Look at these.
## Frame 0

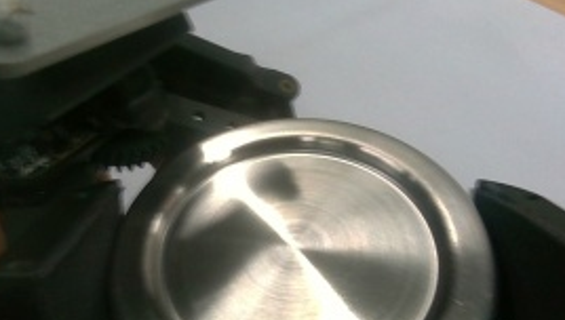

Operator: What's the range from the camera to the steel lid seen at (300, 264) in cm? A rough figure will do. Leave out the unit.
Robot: 8
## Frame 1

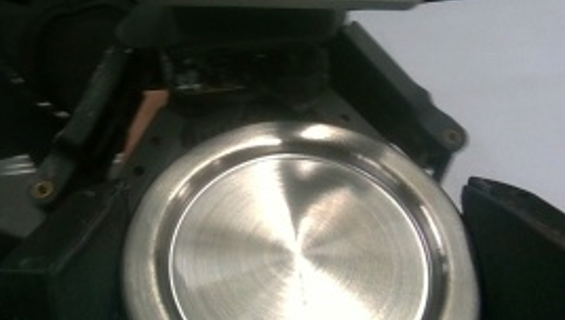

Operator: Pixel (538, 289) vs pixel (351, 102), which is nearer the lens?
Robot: pixel (538, 289)
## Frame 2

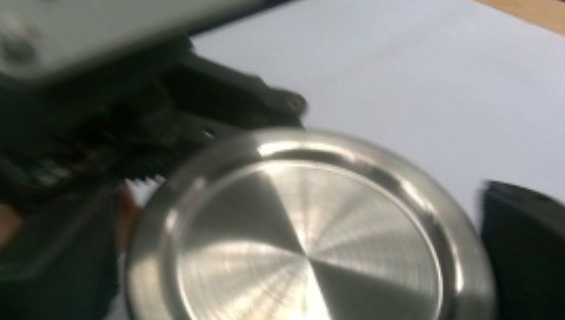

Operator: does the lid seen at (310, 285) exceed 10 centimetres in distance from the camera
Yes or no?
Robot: no
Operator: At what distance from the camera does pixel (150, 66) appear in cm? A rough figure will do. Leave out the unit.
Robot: 10
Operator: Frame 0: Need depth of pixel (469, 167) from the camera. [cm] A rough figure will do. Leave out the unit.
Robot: 30
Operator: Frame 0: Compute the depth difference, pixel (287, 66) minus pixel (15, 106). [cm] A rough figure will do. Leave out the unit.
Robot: 29
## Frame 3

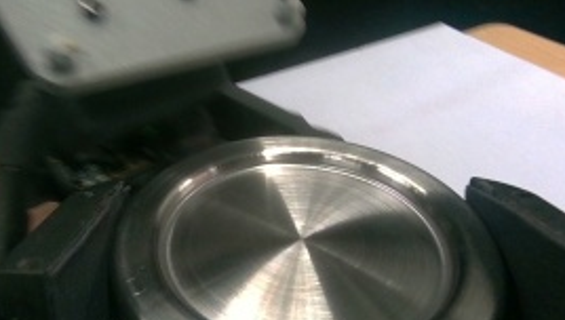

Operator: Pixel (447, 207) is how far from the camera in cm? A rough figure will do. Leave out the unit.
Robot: 9
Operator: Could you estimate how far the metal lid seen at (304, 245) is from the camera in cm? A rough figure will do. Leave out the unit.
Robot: 8
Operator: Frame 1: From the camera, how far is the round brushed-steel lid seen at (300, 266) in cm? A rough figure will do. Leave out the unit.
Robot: 8
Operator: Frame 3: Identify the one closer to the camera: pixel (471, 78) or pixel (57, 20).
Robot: pixel (57, 20)
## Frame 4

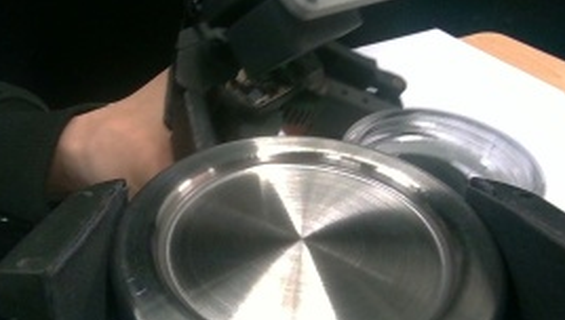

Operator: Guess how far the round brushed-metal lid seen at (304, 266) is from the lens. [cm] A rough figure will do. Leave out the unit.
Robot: 8
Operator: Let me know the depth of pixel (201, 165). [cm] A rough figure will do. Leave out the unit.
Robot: 9
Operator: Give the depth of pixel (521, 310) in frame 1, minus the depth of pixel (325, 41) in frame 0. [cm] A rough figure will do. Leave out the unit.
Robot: -32
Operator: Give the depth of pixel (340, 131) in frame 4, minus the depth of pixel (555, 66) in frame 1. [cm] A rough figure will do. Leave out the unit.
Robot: -20
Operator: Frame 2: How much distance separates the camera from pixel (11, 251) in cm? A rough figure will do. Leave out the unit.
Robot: 6
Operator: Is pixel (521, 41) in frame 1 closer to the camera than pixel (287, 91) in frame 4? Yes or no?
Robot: no
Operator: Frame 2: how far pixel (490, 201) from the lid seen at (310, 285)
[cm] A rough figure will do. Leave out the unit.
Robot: 4
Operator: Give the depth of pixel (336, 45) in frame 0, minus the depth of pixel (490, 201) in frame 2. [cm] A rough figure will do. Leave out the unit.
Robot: 30
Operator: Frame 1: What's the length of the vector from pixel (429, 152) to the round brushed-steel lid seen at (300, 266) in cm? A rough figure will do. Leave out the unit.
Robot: 8
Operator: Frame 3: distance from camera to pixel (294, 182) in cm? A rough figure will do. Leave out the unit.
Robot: 9
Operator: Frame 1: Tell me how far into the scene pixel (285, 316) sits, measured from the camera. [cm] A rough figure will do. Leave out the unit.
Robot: 8
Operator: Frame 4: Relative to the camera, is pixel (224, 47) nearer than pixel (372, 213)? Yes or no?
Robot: no
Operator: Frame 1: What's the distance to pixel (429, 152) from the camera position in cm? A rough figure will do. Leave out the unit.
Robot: 14
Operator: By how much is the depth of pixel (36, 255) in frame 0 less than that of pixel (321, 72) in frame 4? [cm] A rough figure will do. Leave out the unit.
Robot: 13
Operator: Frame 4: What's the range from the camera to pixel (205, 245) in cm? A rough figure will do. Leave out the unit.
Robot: 8
